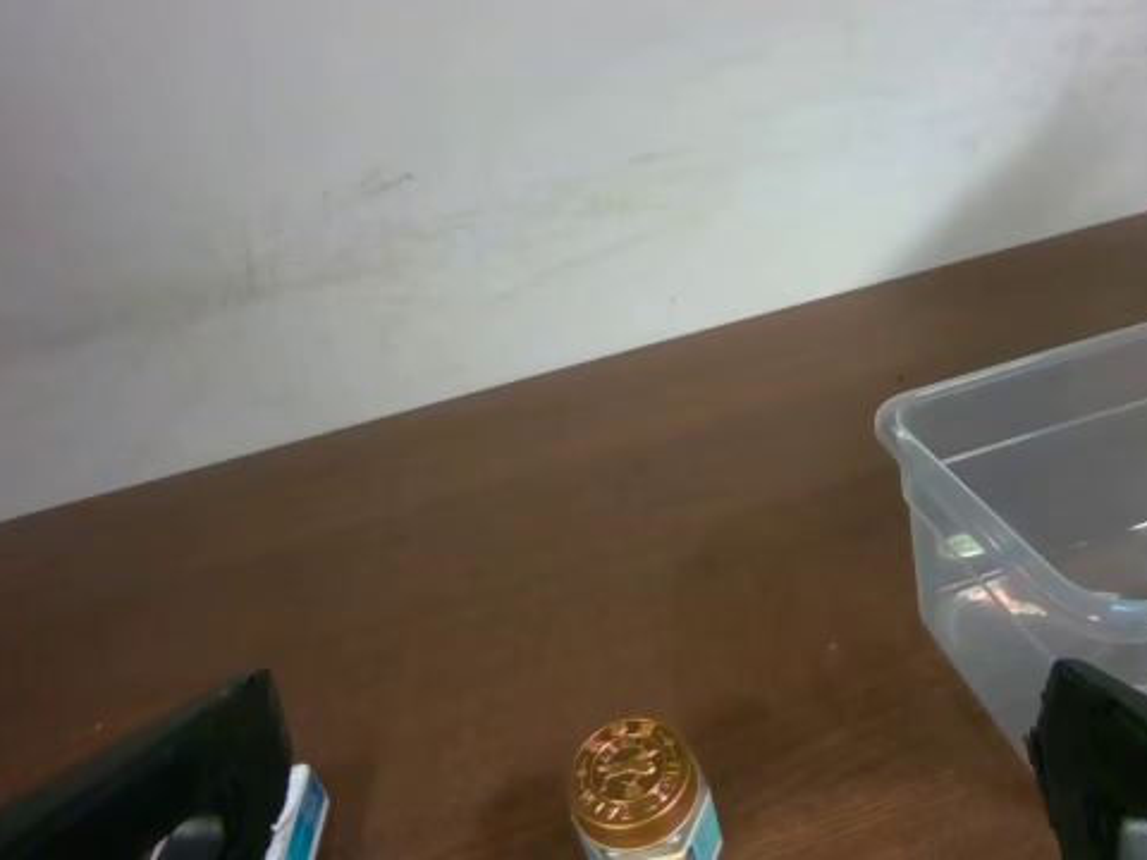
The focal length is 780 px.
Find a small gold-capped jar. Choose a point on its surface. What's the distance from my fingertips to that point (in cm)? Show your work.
Where the fingertips would meet: pixel (663, 706), depth: about 9.5 cm
Small gold-capped jar: pixel (643, 808), depth: about 21.6 cm
Ahead = object depth - fingertip depth = 21.6 - 9.5 = 12.1 cm
Right of the fingertips: about -0.7 cm
Down from the fingertips: about 7.2 cm
Total distance = sqrt(ahead^2 + right^2 + down^2) = sqrt(12.1^2 + (-0.7)^2 + 7.2^2) = 14.1 cm
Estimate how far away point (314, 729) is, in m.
0.337
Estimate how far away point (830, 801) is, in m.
0.264
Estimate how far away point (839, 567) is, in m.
0.366
